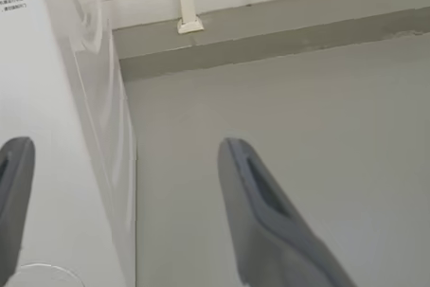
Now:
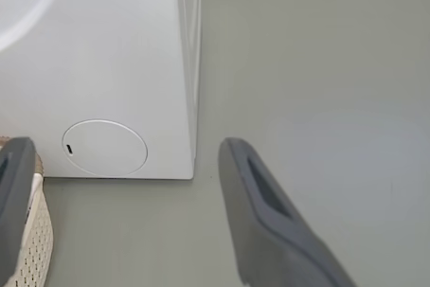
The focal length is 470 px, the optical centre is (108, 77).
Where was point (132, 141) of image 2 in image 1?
[67, 282]
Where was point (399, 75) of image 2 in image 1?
[311, 185]
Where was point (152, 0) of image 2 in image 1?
[64, 155]
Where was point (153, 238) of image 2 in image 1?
out of view
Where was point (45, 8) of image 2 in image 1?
out of view
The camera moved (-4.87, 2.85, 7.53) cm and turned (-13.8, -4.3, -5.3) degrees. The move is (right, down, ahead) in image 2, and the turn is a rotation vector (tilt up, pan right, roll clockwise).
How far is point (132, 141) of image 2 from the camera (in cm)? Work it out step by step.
In image 1: (67, 282)
Lens distortion: small
With the camera's turn undone = (67, 282) rotated by (13.8, 4.3, 5.3) degrees = (92, 155)
Disparity in x = 92 − 132 = -40 px
Pixels from centre = 92 − 108 = -16 px
Depth = (focal length × move right − pixels from centre × move ahead) / disparity = (470 × (-4.87) − (-16) × 7.53) / (-40) = (-2288.9 − (-120.48)) / (-40) = -2168.42 / (-40) = 54.2 cm
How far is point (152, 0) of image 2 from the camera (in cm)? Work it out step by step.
In image 1: (64, 155)
Lens distortion: small
With the camera's turn undone = (64, 155) rotated by (13.8, 4.3, 5.3) degrees = (98, 38)
Disparity in x = 98 − 152 = -54 px
Pixels from centre = 98 − 108 = -10 px
Depth = (focal length × move right − pixels from centre × move ahead) / disparity = (470 × (-4.87) − (-10) × 7.53) / (-54) = (-2288.9 − (-75.3)) / (-54) = -2213.6 / (-54) = 41.0 cm
